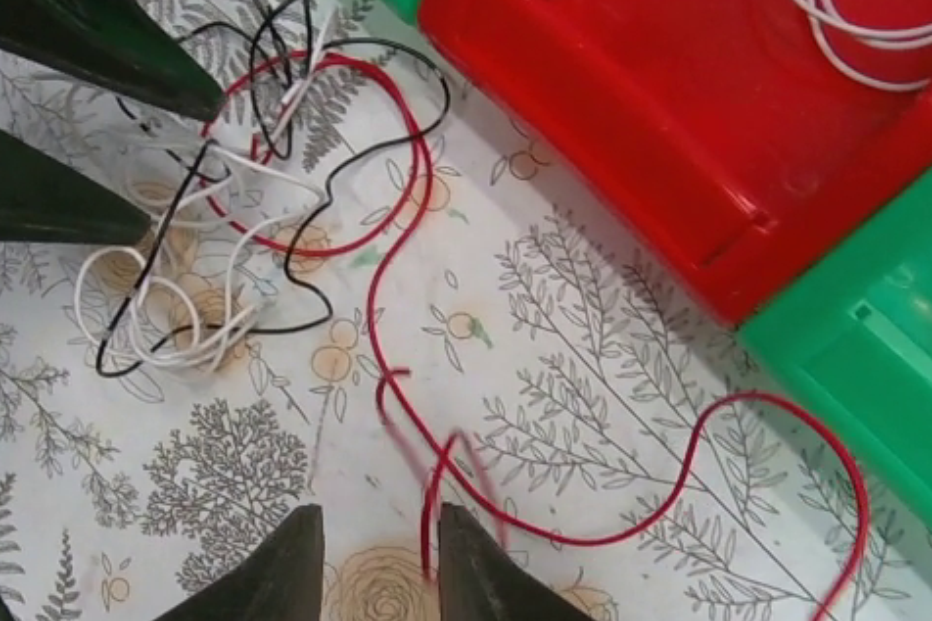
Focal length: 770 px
Where does the red tray @ [666, 65] sit laterally compared with the fingertips? Round it. -> 8 centimetres right
What's the lateral misalignment of the green tray @ [852, 337] relative to the jaws? Round it. -> 10 centimetres right
How far should the end effector advance along its axis to be level with the green tray @ [852, 337]? Round it. -> 4 centimetres
How much reach is still needed along the approach axis to get level with the red tray @ [666, 65]? Round it. -> 14 centimetres
